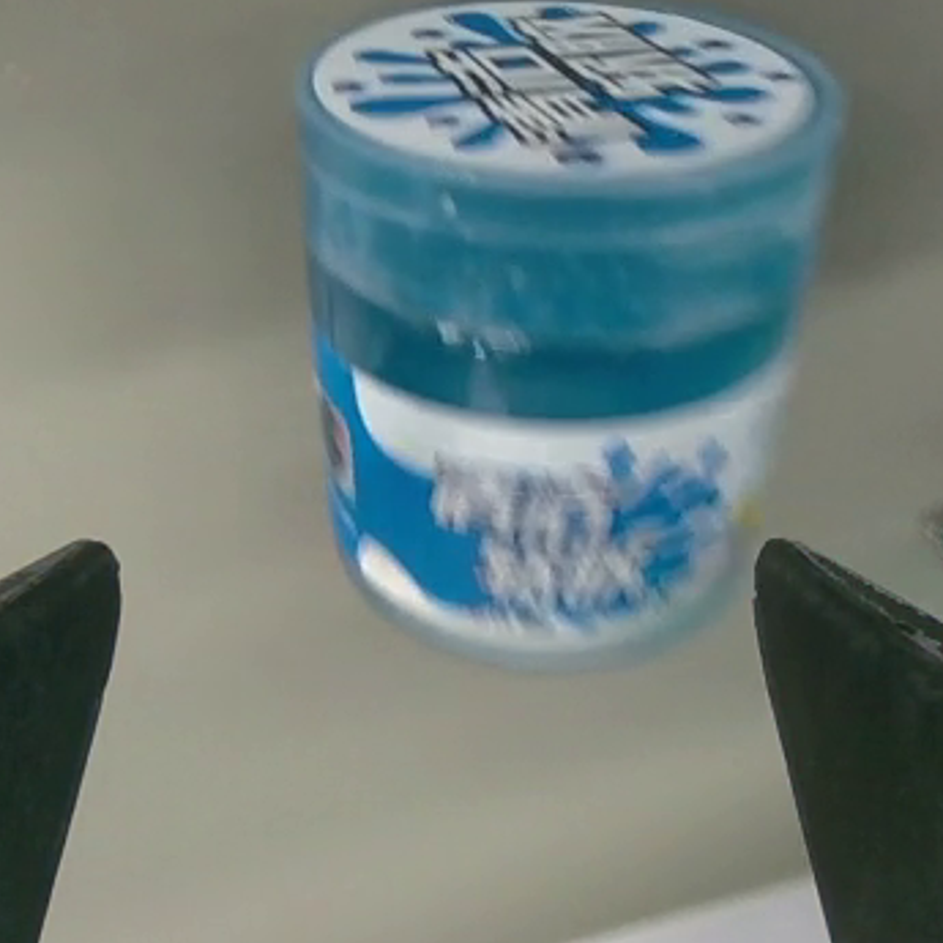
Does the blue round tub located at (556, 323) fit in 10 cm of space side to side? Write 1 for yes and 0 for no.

1

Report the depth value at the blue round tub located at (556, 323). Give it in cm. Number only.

11.3

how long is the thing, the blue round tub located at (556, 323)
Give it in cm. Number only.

8.9

